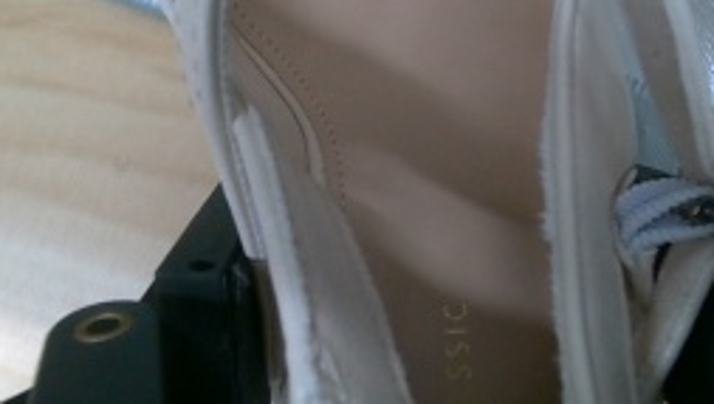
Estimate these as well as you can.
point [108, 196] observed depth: 162 mm.
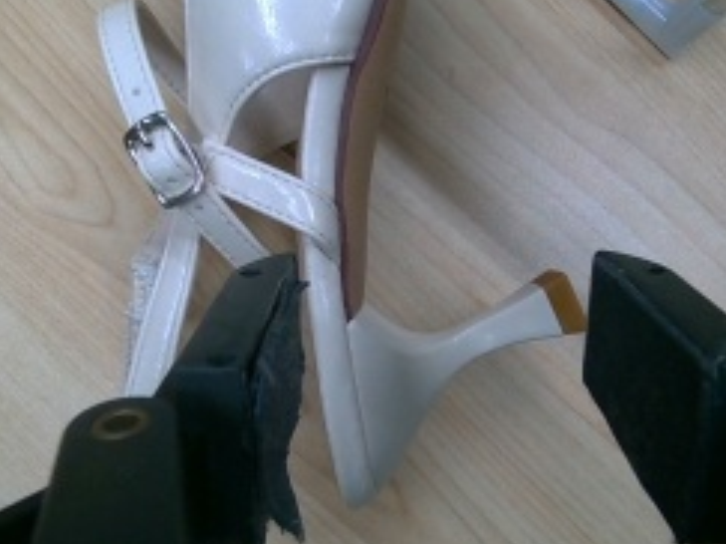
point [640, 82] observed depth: 201 mm.
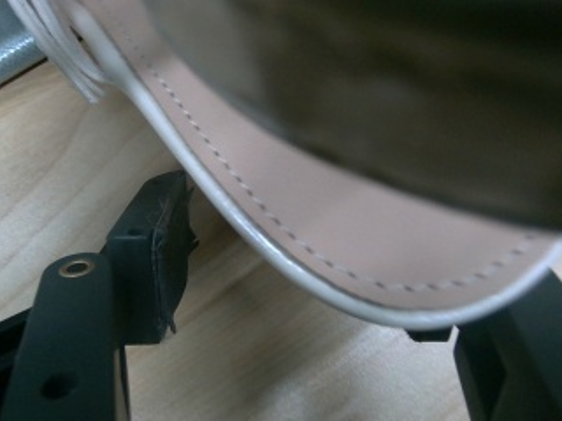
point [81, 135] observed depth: 115 mm.
